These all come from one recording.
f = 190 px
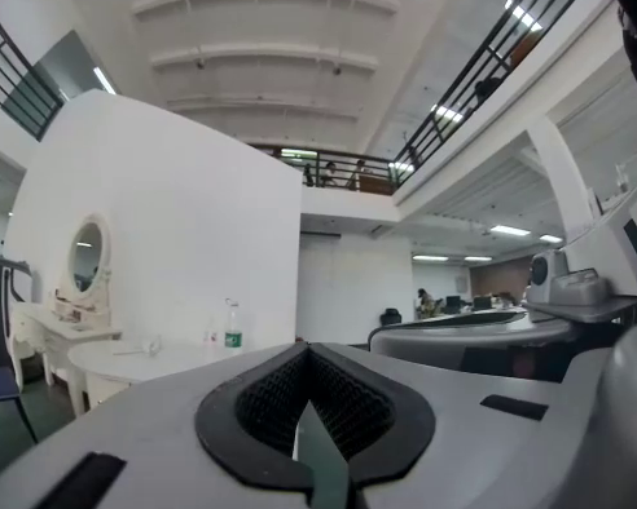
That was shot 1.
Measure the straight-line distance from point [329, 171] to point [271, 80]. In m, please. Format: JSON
{"result_m": 2.40}

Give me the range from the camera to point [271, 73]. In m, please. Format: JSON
{"result_m": 2.94}

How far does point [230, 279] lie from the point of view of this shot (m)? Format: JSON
{"result_m": 1.07}

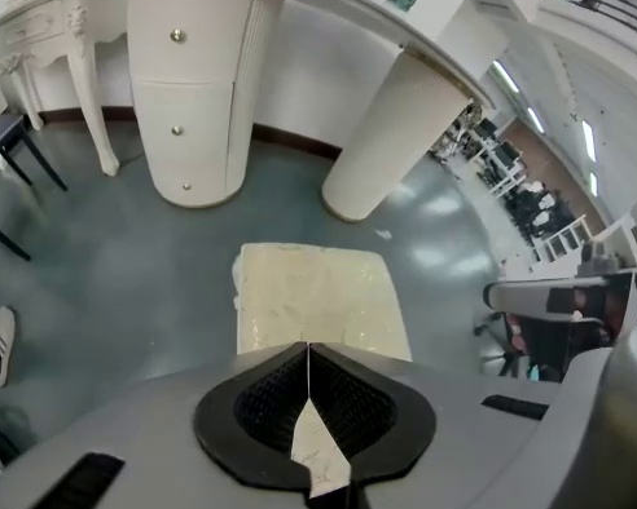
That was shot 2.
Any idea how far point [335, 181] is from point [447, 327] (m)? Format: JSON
{"result_m": 0.89}

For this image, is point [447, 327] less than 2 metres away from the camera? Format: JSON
{"result": true}

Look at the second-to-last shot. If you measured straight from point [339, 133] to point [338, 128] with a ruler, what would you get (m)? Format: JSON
{"result_m": 0.17}

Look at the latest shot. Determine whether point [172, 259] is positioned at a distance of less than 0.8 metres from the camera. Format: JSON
{"result": true}

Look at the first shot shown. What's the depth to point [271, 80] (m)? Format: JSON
{"result_m": 3.13}

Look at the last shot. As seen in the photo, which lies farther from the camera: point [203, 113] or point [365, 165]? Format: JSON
{"result": "point [365, 165]"}

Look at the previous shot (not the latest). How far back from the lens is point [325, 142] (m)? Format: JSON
{"result_m": 4.84}

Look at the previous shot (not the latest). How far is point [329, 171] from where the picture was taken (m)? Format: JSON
{"result_m": 3.32}

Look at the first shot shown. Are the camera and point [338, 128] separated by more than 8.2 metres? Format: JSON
{"result": false}

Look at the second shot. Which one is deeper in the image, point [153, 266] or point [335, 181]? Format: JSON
{"result": "point [335, 181]"}

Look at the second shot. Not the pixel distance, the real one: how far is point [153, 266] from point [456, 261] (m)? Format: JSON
{"result_m": 1.52}

